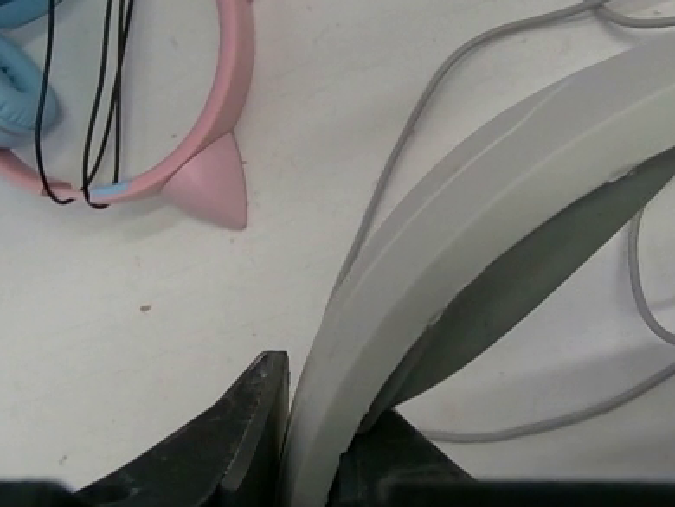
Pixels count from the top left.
What's the spatial distance between the surface at (186, 134) and the surface at (21, 231) (cm)? Leave out the unit. 13.5
Is the surface at (298, 206) more distant from the camera than 20 centimetres? yep
How much distance separates the camera from the surface at (430, 317) (cm)? Leave out the unit. 9.1
which is deeper the surface at (158, 355) or the surface at (540, 173) surface at (158, 355)
